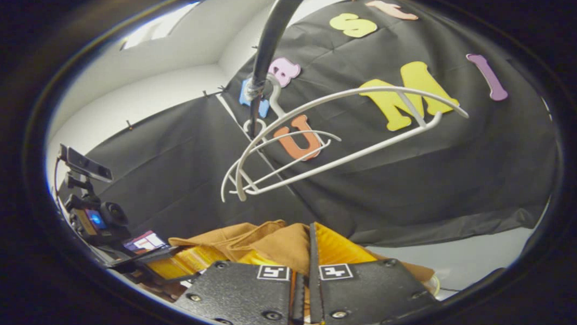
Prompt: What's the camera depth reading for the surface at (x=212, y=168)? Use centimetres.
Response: 114

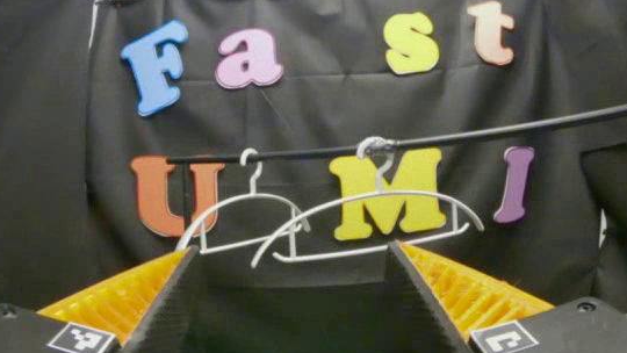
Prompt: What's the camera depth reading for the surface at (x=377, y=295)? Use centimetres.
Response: 93

